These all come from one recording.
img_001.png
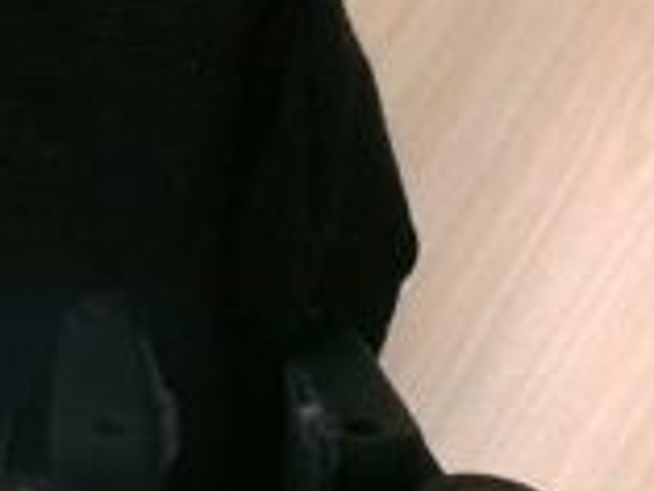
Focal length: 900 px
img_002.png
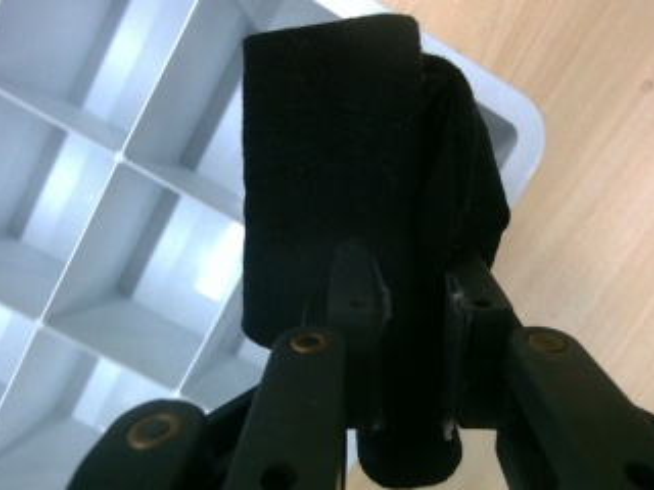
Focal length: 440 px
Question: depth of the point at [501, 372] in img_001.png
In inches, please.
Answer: The camera's distance to the point at [501, 372] in img_001.png comes out to 11.2 inches.

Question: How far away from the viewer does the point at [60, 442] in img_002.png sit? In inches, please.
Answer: Seen from the camera, the point at [60, 442] in img_002.png lies at a depth of 8.9 inches.

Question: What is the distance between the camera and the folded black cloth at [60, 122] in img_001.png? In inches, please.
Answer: The range from the camera to the folded black cloth at [60, 122] in img_001.png is 3.7 inches.

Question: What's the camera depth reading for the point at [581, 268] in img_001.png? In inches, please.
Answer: The distance between the lens and the point at [581, 268] in img_001.png is 11.5 inches.

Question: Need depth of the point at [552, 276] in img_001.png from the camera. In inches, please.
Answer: The point at [552, 276] in img_001.png lies at roughly 11.4 inches from the camera.

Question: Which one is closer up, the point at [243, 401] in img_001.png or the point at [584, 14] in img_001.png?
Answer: When the point at [243, 401] in img_001.png and the point at [584, 14] in img_001.png are compared by distance to the camera, the closer is the point at [243, 401] in img_001.png.

